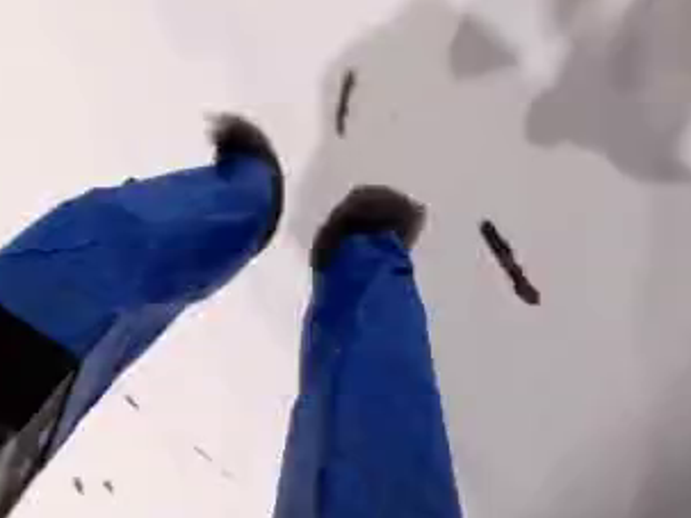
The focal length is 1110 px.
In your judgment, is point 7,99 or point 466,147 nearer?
point 466,147

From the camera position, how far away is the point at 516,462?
216 mm

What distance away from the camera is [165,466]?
0.27 metres

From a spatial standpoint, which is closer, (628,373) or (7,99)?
(628,373)

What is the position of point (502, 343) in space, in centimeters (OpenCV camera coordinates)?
(3.0, 1.6, 21.3)

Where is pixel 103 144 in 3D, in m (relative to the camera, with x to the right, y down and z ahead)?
(-0.058, -0.027, 0.269)

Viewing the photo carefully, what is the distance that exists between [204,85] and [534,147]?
0.262 ft

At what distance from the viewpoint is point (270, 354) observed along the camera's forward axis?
0.811ft

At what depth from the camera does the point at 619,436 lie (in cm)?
20.3

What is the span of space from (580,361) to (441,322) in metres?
0.03

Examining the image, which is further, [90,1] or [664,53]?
[90,1]

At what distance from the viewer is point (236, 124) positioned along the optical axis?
241 millimetres

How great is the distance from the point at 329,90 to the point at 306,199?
0.077 ft

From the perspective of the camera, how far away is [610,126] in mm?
194

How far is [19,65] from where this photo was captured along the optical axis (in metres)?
0.28

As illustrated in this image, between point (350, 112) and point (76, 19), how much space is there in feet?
0.27

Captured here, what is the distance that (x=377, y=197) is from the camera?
0.731ft

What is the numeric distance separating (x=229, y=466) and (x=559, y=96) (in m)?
0.12

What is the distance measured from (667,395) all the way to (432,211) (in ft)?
0.18

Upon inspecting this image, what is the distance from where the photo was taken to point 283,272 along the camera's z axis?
0.792ft

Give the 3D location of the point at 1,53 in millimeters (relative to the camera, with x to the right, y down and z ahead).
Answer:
(-88, -52, 288)
